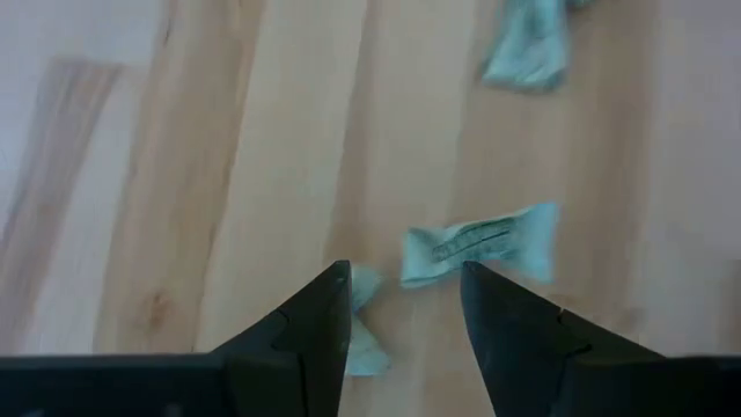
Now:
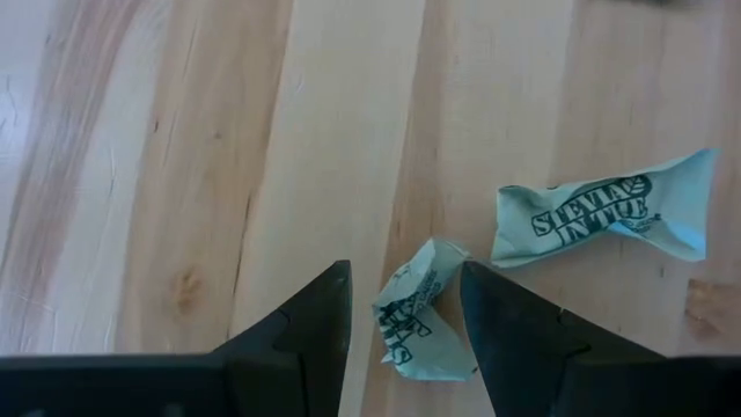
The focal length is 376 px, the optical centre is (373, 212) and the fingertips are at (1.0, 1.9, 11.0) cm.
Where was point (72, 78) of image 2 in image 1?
[59, 133]
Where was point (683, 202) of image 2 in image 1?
[534, 239]
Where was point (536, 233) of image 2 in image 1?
[434, 260]
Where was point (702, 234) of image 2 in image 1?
[547, 262]
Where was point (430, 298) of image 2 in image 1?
[354, 310]
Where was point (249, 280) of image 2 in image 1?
[210, 302]
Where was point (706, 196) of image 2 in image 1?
[549, 235]
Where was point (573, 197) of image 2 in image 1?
[460, 234]
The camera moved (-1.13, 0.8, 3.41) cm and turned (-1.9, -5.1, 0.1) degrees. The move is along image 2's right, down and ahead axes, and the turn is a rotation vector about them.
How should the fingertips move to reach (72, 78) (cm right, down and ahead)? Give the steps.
Match in image 1: (59, 133)
Lens distortion: small
Corrected for the turn = (59, 133) rotated by (1.9, 5.1, -0.1) degrees = (110, 126)
Shift in y = 126 - 78 = 48 px
Pixels from centre = 126 - 212 = -86 px
Depth = (focal length · move down - pixels from centre · move ahead) / shift = (376 · 0.8 - (-86) · 3.41) / 48 = (300.8 - (-293.26)) / 48 = 594.06 / 48 = 12.4 cm
Right of the camera ≈ -10.1 cm
Down from the camera ≈ -4.5 cm
From the fingertips = (right, down, depth) - fingertips = (-10.1, -4.5, 12.4) - (1.0, 1.9, 11.0) = (-11.1, -6.4, 1.4) cm
Would closing now pinch that exact spot? no
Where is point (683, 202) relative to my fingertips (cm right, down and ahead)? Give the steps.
Match in image 1: (534, 239)
Lens distortion: small
Corrected for the turn = (534, 239) rotated by (1.9, 5.1, -0.1) degrees = (575, 227)
Shift in x = 575 - 683 = -108 px
Pixels from centre = 575 - 373 = 202 px
Depth = (focal length · move right - pixels from centre · move ahead) / shift = (376 · (-1.13) - 202 · 3.41) / (-108) = (-424.88 - 688.82) / (-108) = -1113.7 / (-108) = 10.3 cm
Right of the camera = (x - centre x) · depth / focal length = (683 - 373) · 10.3 / 376 = 8.5 cm
Down from the camera = (y - centre y) · depth / focal length = (202 - 212) · 10.3 / 376 = -0.3 cm
From the fingertips = (right, down, depth) - fingertips = (8.5, -0.3, 10.3) - (1.0, 1.9, 11.0) = (7.5, -2.2, -0.7) cm
Would closing now pinch that exact spot? no
